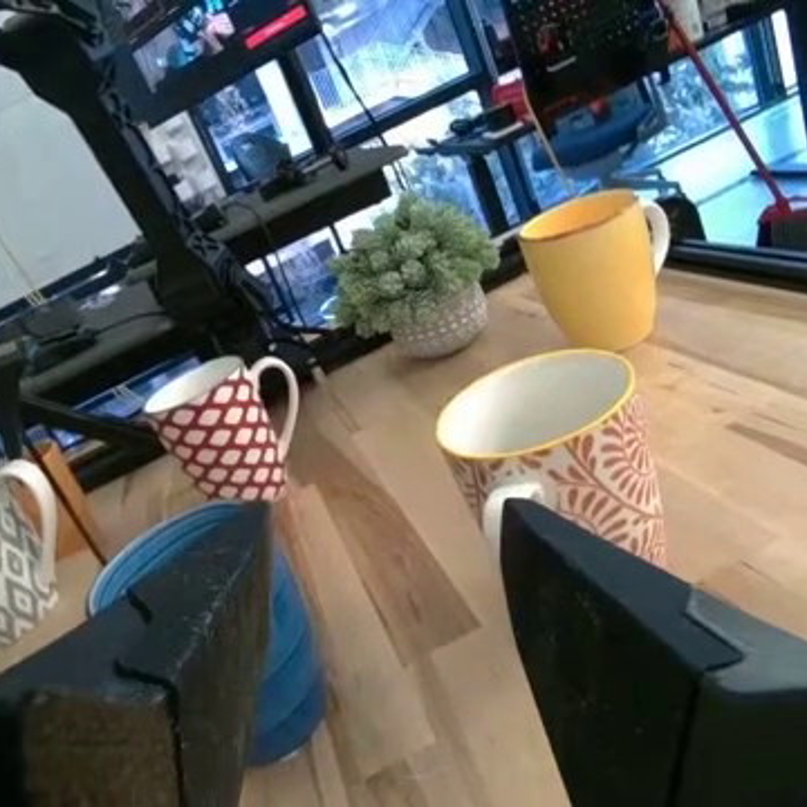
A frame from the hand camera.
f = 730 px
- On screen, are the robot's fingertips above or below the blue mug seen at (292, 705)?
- above
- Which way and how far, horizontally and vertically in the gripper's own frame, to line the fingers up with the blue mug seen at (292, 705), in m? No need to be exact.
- left: 0.03 metres / down: 0.19 metres
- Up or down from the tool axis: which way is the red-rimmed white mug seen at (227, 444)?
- down
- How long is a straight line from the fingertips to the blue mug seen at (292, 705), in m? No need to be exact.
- 0.25 metres
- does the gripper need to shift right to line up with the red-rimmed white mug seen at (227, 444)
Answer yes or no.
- no
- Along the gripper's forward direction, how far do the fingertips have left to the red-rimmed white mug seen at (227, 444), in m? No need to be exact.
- 0.40 metres
